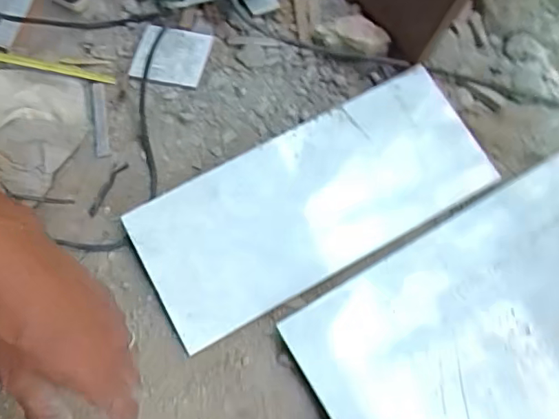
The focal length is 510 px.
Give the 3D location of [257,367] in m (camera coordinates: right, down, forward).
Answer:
(-0.022, 0.159, 0.512)

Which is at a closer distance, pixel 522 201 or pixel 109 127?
pixel 522 201

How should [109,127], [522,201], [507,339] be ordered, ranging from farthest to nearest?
1. [109,127]
2. [522,201]
3. [507,339]

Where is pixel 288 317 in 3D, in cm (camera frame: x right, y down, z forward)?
(0.9, 10.8, 51.0)

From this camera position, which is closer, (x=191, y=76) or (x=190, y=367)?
(x=190, y=367)

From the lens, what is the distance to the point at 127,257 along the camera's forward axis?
554mm

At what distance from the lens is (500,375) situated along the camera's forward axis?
492mm

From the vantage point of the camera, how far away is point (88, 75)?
65.0 centimetres

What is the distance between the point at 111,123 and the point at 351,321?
1.237 feet

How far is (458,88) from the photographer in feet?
2.136

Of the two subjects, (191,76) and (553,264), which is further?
(191,76)

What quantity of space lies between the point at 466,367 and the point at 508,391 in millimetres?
42

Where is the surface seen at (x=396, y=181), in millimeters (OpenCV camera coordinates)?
(134, -32, 578)

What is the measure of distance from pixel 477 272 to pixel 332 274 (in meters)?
0.152

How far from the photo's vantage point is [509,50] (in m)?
0.684

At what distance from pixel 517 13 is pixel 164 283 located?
0.569m

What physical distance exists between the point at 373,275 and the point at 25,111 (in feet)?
1.417

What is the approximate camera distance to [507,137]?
634mm

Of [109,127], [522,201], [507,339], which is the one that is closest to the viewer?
[507,339]

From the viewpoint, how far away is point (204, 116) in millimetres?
630

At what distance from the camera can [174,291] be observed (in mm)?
529

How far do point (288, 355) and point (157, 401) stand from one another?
0.446 ft

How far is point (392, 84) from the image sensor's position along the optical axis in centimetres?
61.2
